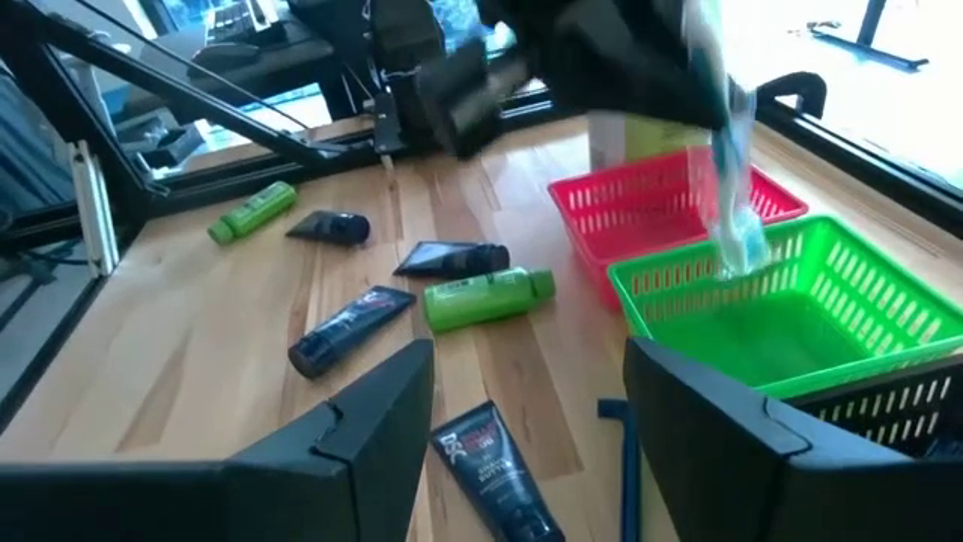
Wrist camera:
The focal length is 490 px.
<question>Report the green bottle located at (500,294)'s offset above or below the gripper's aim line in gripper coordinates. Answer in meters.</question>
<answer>0.08 meters down.</answer>
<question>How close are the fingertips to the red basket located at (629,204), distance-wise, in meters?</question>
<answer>0.33 meters.</answer>
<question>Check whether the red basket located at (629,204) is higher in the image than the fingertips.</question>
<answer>Yes.</answer>
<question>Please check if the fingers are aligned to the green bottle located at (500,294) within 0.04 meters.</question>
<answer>No.</answer>
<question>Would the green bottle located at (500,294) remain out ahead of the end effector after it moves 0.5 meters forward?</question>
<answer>No.</answer>
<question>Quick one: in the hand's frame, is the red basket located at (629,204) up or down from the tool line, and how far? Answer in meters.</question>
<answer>0.04 meters down.</answer>
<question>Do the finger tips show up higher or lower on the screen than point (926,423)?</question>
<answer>Higher.</answer>
